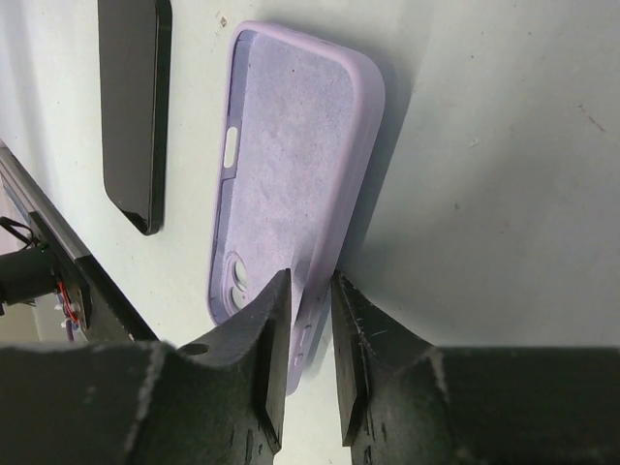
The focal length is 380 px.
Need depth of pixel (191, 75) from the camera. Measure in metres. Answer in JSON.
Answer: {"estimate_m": 0.189}
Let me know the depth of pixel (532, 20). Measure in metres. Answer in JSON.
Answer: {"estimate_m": 0.088}
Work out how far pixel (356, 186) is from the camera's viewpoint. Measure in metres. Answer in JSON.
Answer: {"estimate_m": 0.123}
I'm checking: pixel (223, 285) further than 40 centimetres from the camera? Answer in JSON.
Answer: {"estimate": false}
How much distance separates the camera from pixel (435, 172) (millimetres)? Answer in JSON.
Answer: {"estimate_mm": 114}
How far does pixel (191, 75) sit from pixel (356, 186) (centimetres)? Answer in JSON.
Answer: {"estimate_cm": 11.9}
